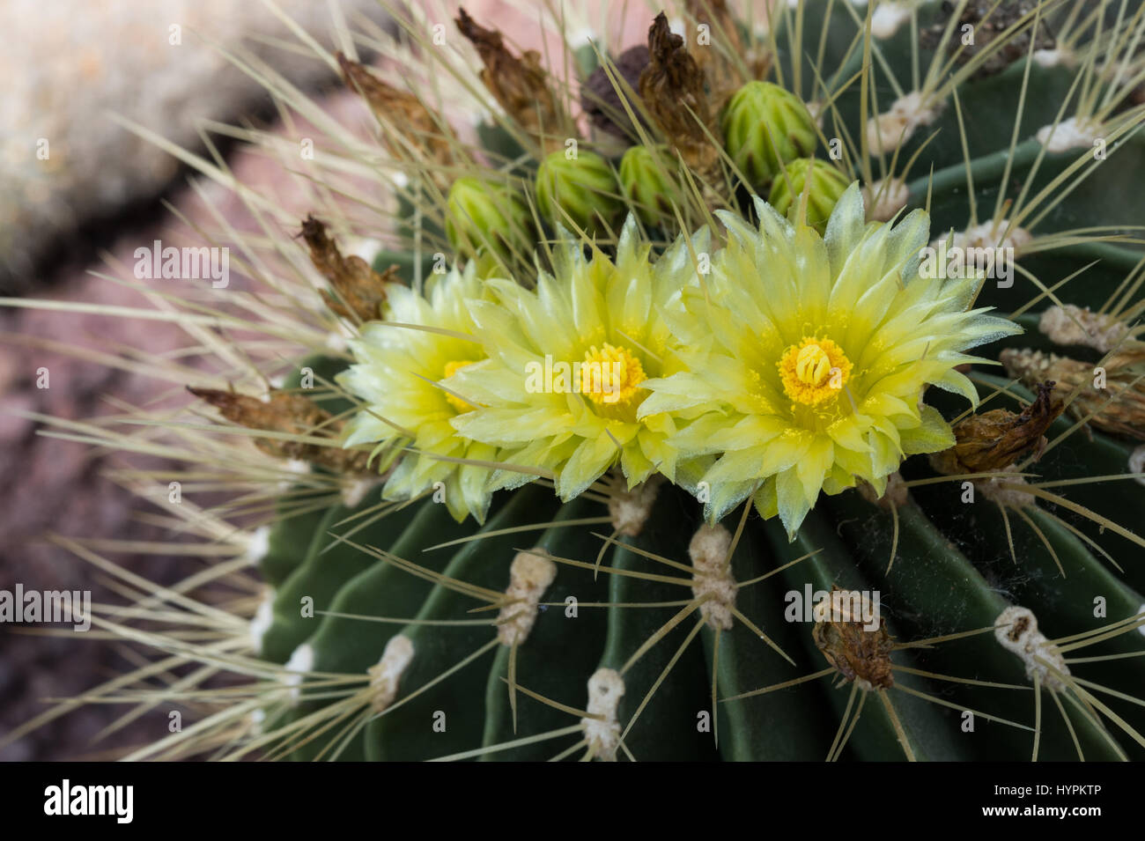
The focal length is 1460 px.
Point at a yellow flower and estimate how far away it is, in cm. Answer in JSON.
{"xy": [816, 359], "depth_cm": 20.9}
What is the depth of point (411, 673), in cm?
25.6
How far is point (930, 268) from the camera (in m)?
0.21
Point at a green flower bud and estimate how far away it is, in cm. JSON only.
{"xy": [766, 130], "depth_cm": 24.4}
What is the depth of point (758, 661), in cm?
23.1
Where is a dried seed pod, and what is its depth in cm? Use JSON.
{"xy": [287, 424], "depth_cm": 27.7}
